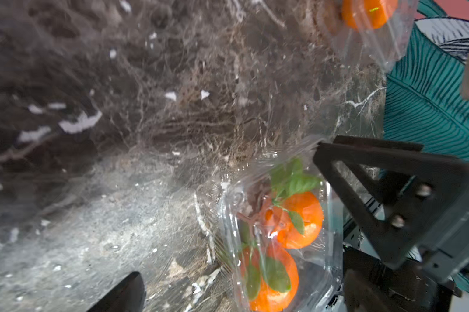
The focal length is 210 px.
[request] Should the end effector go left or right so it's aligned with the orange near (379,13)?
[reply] For the orange near (379,13), it's right.
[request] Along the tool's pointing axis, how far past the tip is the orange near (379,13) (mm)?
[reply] Roughly 217 mm ahead of the tips.
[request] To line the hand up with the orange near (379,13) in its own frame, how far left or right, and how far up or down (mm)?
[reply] It's 157 mm to the right and 128 mm up.
